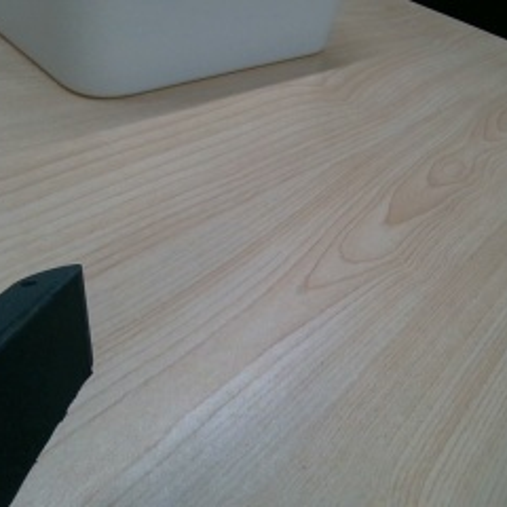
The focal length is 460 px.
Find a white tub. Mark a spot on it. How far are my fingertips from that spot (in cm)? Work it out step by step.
Where the fingertips would meet: pixel (290, 284), depth ≈ 11.4 cm
White tub: pixel (119, 47), depth ≈ 25.5 cm
Ahead = object depth - fingertip depth = 25.5 - 11.4 = 14.1 cm
Right of the fingertips ≈ -8.4 cm
Down from the fingertips ≈ -12.3 cm
Straight-line distance = sqrt(ahead^2 + right^2 + down^2) = sqrt(14.1^2 + (-8.4)^2 + (-12.3)^2) = 20.5 cm
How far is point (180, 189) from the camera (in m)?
0.23
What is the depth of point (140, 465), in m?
0.13
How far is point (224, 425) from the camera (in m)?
0.14
